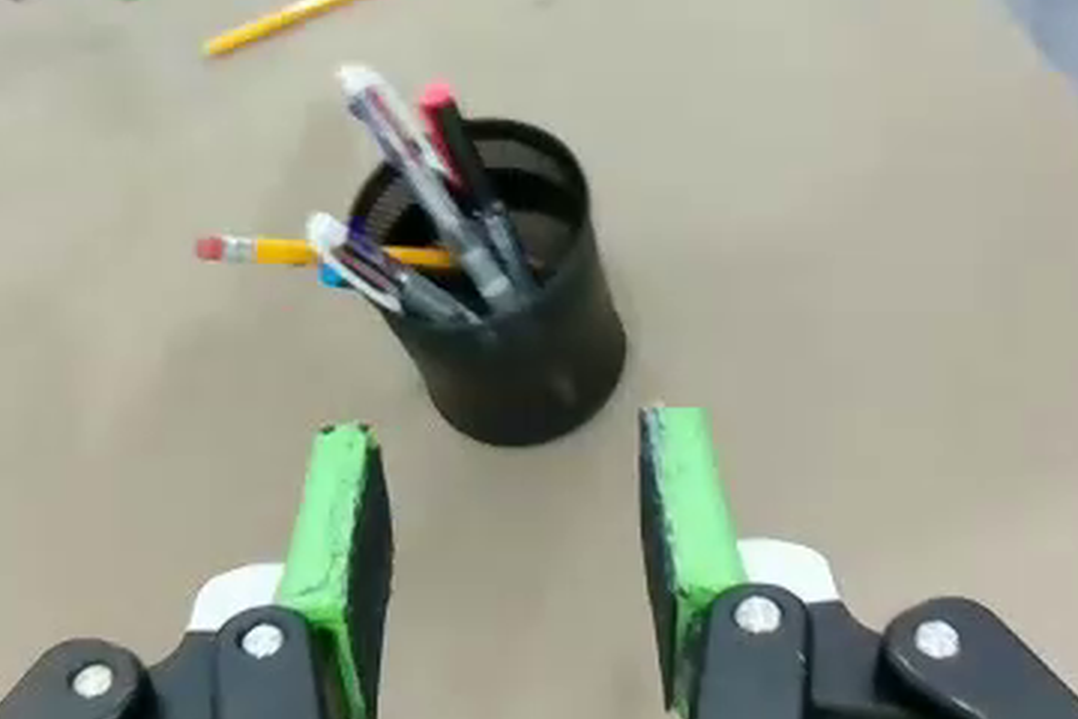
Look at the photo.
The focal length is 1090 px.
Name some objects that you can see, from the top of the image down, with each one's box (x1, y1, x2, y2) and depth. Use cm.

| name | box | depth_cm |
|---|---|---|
| white multicolor pen | [338, 66, 521, 315] | 35.1 |
| black mesh pencil cup | [350, 120, 626, 446] | 35.8 |
| white multicolor pen | [305, 213, 476, 324] | 31.3 |

